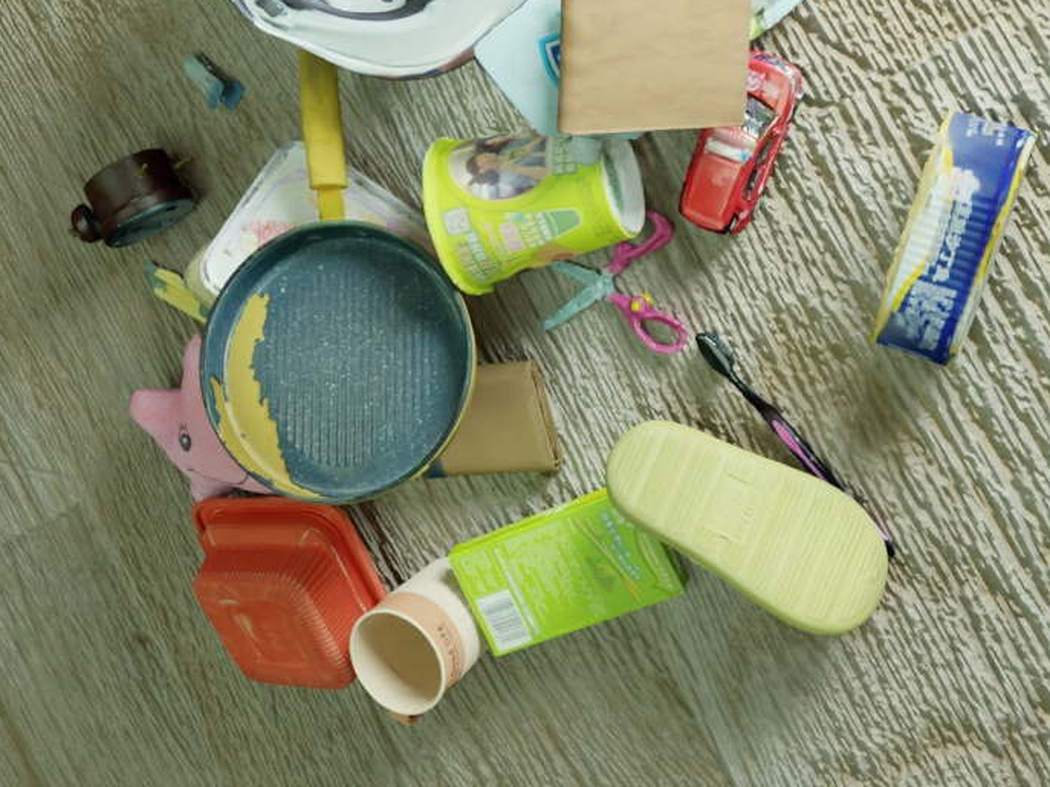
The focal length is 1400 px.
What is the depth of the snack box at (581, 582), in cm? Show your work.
Opposite edges: (482, 631), (676, 555)
Real span ≈ 15.3 cm
Span in the image = √((676 − 482)² + (631 − 555)²) = 208 px
Distance = focal length × real span ÷ span in the image = 1400 × 15.3 ÷ 208 = 103.0 cm
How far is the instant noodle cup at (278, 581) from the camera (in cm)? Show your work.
Opposite edges: (194, 591), (386, 591)
Real span ≈ 15.7 cm
Span in the image = 386 − 194 = 192 px
Distance = focal length × real span ÷ span in the image = 1400 × 15.7 ÷ 192 = 114.5 cm
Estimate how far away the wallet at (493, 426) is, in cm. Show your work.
Opposite edges: (432, 465), (560, 465)
Real span ≈ 9.6 cm
Span in the image = 560 − 432 = 128 px
Distance = focal length × real span ÷ span in the image = 1400 × 9.6 ÷ 128 = 105.0 cm
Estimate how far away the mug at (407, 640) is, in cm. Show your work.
Opposite edges: (363, 687), (469, 607)
Real span ≈ 10.2 cm
Span in the image = √((469 − 363)² + (687 − 607)²) = 133 px
Distance = focal length × real span ÷ span in the image = 1400 × 10.2 ÷ 133 = 107.4 cm
